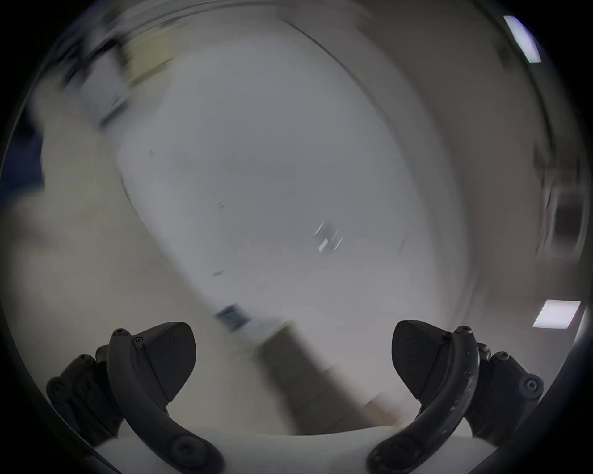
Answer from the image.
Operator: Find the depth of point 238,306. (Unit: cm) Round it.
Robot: 112 cm
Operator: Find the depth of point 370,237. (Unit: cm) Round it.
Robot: 168 cm
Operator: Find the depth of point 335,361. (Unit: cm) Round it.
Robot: 153 cm
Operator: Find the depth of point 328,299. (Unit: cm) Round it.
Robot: 146 cm
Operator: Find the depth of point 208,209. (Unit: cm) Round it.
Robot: 103 cm
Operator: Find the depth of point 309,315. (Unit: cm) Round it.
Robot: 138 cm
